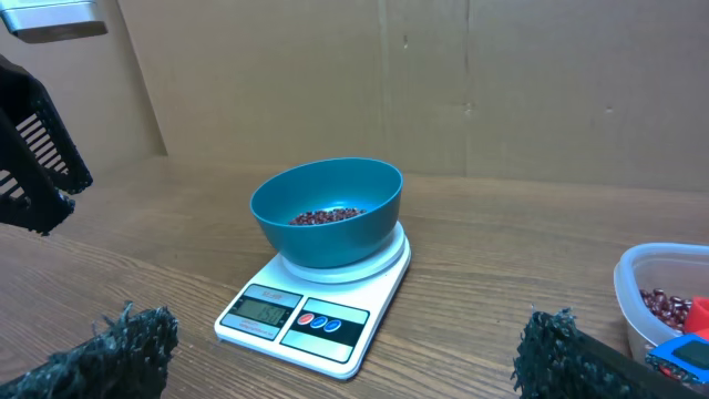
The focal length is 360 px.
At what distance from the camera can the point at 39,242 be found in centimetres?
60.8

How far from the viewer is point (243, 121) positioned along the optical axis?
81.3cm

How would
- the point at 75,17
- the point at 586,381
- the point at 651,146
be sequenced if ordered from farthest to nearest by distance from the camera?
the point at 651,146
the point at 75,17
the point at 586,381

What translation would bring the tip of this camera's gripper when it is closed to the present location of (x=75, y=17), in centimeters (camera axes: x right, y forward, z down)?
(-14.9, 9.8, -13.3)

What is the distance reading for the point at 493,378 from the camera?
0.909ft

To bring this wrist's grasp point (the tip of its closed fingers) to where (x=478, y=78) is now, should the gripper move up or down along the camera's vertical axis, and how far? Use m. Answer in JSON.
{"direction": "up", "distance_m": 0.220}

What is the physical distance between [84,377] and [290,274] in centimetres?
33.3

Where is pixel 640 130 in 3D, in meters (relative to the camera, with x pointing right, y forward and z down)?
(0.395, 0.486, -0.092)

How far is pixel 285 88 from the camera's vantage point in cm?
72.3

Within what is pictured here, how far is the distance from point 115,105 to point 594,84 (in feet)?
3.429

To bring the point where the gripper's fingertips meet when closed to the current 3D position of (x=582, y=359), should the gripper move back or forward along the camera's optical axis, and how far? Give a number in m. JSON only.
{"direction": "back", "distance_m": 0.025}

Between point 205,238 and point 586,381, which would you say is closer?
point 586,381

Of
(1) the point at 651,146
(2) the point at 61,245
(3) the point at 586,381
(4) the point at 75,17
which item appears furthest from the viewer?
(2) the point at 61,245

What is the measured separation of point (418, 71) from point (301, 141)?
0.288m

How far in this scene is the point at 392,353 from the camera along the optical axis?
31.1cm

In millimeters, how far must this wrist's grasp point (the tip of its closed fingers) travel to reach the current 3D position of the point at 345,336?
232

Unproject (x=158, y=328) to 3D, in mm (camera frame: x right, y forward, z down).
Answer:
(-48, 89, 33)

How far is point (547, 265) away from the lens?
38.8 cm

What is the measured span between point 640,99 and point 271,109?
626 mm

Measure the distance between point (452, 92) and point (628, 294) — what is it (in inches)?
16.29

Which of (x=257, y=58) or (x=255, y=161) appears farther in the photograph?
(x=255, y=161)

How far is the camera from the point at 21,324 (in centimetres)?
41.2

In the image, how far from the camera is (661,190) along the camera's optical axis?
49.6 cm

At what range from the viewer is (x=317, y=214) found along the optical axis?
1.482 feet

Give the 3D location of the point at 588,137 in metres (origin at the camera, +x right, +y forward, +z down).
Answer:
(0.345, 0.518, -0.087)

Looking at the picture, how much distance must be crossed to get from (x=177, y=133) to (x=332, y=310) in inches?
31.12

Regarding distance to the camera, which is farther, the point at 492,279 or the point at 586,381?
the point at 492,279
